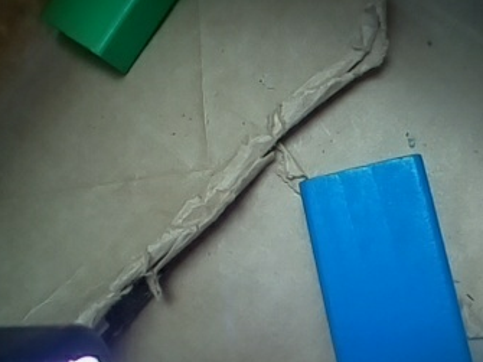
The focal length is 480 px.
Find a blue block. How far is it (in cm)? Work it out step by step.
Position in the image: (372, 224)
Endpoints: (327, 316), (452, 289)
Apparent span = sqrt((452 - 327)^2 + (316 - 289)^2) = 128 px
Real span ≈ 2.8 cm
Depth = focal length * real span / apparent span = 480 * 2.8 / 128 = 10.5 cm
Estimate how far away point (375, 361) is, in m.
0.103
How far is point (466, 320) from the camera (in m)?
0.112
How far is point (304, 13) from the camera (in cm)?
13.3
